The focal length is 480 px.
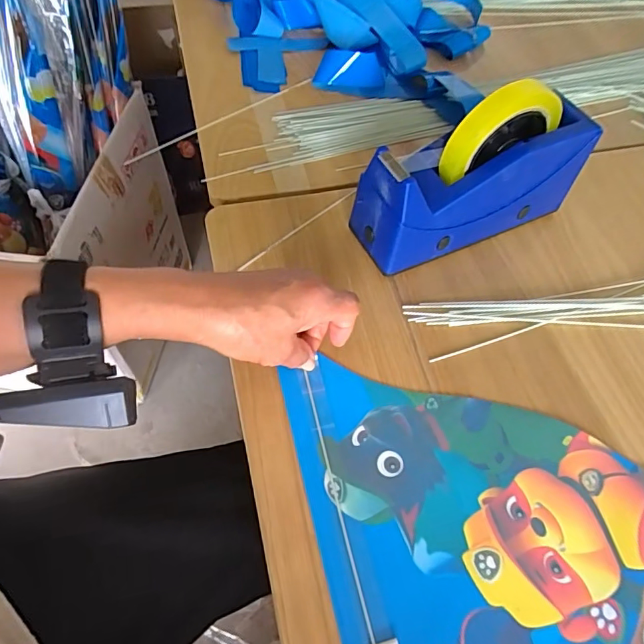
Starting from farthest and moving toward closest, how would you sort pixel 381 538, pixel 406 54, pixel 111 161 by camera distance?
pixel 111 161 → pixel 406 54 → pixel 381 538

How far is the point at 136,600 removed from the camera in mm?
298

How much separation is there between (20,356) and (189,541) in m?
0.156

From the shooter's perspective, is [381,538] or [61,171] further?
[61,171]

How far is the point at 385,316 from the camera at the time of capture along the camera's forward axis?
1.313 feet

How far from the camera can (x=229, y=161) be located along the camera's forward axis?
19.36 inches

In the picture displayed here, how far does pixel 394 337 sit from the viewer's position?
391 mm

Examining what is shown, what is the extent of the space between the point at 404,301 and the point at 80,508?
0.283m

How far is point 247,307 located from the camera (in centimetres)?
28.8

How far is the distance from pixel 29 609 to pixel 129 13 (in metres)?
1.114

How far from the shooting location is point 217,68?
1.957 feet

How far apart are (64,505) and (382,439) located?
0.702 ft

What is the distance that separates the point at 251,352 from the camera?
11.85 inches

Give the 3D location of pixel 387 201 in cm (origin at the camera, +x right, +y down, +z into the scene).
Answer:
(5.1, -9.4, 37.3)

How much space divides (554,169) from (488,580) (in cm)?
32.8

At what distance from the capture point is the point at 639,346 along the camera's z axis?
0.400 metres

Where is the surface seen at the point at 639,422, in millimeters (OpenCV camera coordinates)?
(242, 77, 365)

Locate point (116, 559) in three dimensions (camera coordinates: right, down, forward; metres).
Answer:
(-0.128, 0.148, 0.297)

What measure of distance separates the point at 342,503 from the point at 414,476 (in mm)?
54

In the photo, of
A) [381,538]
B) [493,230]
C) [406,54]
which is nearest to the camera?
[381,538]

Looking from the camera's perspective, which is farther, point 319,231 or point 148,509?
point 319,231

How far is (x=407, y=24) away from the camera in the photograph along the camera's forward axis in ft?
2.010

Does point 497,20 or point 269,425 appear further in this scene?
point 497,20
